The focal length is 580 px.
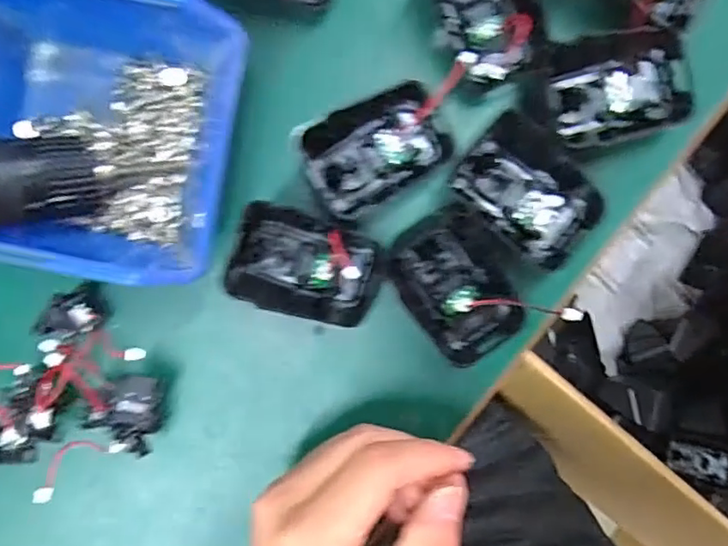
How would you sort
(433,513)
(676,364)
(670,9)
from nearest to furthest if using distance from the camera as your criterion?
(433,513) < (670,9) < (676,364)

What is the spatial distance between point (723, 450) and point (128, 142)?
23.98 inches

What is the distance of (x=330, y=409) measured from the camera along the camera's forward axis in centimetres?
29.0

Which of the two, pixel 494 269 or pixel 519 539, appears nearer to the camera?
pixel 494 269

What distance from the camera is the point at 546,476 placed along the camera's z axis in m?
0.433

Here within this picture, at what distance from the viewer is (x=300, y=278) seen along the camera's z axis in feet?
0.889

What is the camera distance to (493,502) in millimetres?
383

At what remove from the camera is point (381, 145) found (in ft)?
0.877

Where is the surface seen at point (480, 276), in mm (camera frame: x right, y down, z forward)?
(55, 1, 273)

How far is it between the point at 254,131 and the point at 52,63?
0.332ft

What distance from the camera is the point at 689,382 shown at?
1.945ft

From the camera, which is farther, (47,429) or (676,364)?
(676,364)

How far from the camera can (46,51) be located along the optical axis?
277 millimetres

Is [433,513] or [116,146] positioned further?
[116,146]

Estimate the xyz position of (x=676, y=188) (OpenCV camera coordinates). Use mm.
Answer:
(346, -93, 639)

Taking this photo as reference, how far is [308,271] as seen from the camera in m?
0.272

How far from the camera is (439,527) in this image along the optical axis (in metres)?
0.229

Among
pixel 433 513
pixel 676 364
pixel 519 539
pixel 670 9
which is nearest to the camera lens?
pixel 433 513

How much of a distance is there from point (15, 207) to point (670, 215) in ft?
2.099

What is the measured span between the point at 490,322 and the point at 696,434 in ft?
1.412

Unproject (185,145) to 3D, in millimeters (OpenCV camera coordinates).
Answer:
(-84, -60, 272)

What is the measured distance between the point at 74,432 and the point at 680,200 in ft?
2.066

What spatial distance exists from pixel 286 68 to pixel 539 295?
6.47 inches
